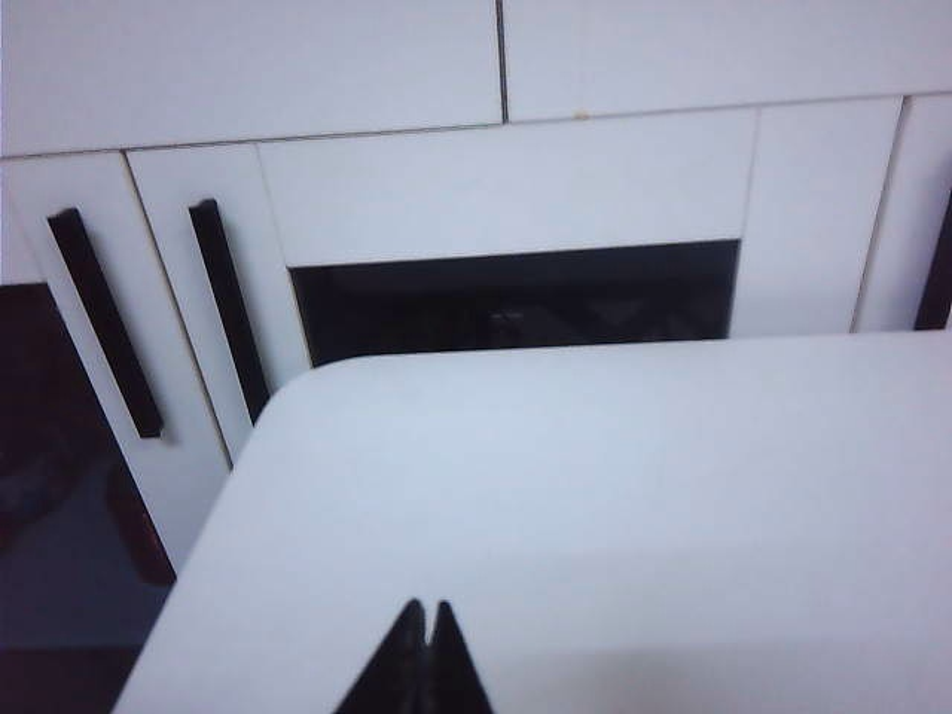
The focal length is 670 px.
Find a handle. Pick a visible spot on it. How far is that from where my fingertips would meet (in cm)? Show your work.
Where the fingertips would meet: pixel (421, 618), depth ~ 9.6 cm
Handle: pixel (67, 226), depth ~ 35.9 cm
Forward = object depth - fingertip depth = 35.9 - 9.6 = 26.3 cm
Right of the fingertips ~ -21.1 cm
Down from the fingertips ~ -10.5 cm
Straight-line distance = sqrt(forward**2 + right**2 + down**2) = sqrt(26.3**2 + (-21.1)**2 + (-10.5)**2) = 35.3 cm
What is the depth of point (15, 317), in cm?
40.8
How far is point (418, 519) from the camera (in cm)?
25.4
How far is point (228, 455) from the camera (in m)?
0.455
